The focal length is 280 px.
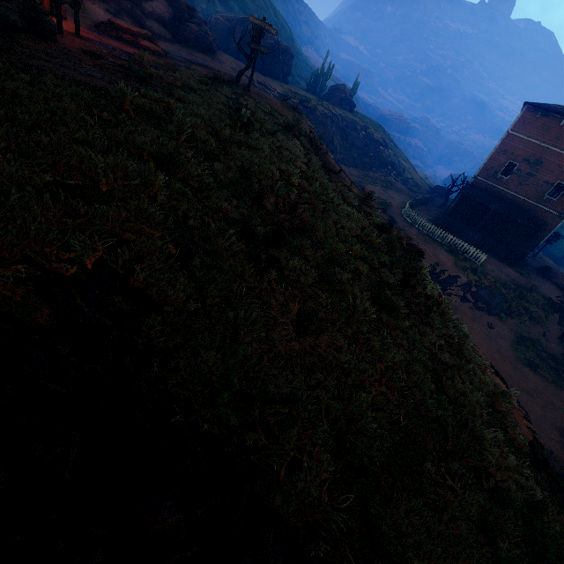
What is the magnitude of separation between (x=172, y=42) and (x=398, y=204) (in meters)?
25.4

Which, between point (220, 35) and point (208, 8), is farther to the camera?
point (208, 8)

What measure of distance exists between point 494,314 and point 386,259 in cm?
1876

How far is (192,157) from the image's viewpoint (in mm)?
5270

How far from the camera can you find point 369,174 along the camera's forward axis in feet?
127

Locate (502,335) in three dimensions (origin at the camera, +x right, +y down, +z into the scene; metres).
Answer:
(15.14, 3.66, 19.34)

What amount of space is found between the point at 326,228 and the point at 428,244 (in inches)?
781

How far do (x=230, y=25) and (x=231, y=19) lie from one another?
0.77 m

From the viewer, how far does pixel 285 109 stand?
17000mm

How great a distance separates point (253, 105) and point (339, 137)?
28.9 meters

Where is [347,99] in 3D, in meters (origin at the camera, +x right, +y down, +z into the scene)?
(10.29, -28.65, 44.19)

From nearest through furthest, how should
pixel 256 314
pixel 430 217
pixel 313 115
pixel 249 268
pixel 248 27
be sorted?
1. pixel 256 314
2. pixel 249 268
3. pixel 430 217
4. pixel 313 115
5. pixel 248 27

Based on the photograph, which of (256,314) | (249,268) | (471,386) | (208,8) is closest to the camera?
(256,314)

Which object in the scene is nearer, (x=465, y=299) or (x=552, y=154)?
(x=465, y=299)

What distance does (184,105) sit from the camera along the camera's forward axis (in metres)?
7.68

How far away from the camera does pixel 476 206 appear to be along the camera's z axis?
89.2 ft

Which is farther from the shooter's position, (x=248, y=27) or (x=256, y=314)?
(x=248, y=27)

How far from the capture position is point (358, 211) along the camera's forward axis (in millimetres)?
9820

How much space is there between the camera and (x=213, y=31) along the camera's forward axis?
37469 millimetres

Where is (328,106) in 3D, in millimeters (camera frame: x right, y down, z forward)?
(6281, -23866, 38281)

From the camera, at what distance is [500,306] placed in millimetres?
21172

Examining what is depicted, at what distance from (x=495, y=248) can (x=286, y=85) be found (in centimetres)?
3320

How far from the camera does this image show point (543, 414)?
14.1 metres
